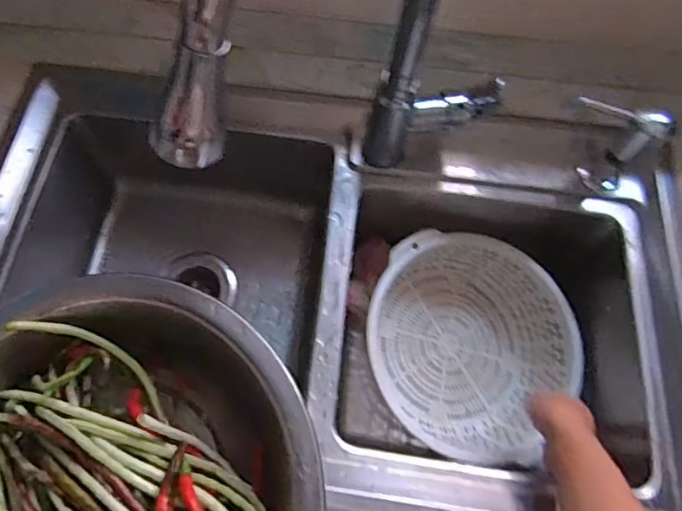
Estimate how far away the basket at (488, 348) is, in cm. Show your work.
Edge pixels: (474, 234), (474, 465)
True size ~ 27.1 cm
Apparent size = 465 - 234 = 231 px
Focal length ~ 550 px
Depth = focal length * true size / apparent size = 550 * 27.1 / 231 = 64.5 cm
